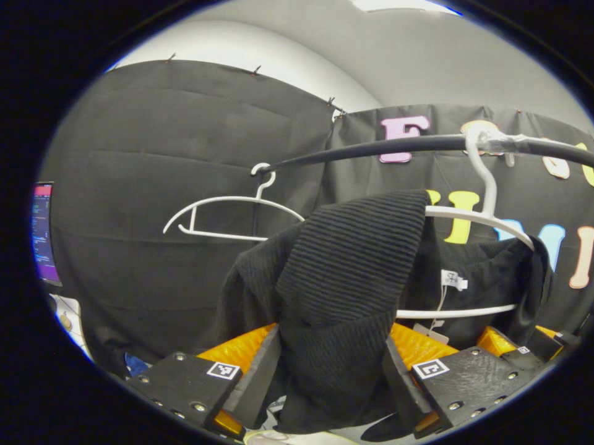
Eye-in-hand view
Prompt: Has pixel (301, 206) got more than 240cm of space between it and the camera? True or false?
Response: False.

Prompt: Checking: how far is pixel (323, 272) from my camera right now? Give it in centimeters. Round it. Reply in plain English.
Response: The range from the camera to pixel (323, 272) is 10cm.

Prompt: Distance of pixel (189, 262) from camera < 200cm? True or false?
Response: True.

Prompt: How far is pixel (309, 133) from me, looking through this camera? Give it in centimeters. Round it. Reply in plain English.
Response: Along the camera's viewing axis, pixel (309, 133) is 106cm out.

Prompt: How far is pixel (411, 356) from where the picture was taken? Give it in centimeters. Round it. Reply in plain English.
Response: In camera coordinates, pixel (411, 356) has a depth of 7cm.

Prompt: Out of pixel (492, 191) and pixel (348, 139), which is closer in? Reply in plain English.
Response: Weighing pixel (492, 191) against pixel (348, 139) for camera distance, the nearer is pixel (492, 191).

